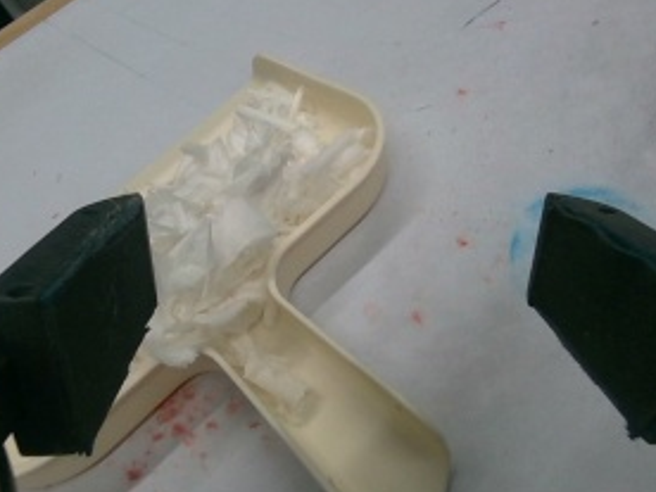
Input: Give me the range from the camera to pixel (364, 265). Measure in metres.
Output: Around 0.167 m
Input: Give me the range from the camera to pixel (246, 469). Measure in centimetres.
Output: Around 13.7 cm
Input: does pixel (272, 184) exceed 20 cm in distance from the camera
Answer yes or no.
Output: No
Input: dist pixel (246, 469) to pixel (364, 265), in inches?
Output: Around 2.8 in
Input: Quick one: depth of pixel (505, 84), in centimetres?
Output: Around 19.9 cm
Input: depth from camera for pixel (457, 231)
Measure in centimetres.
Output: Around 16.5 cm
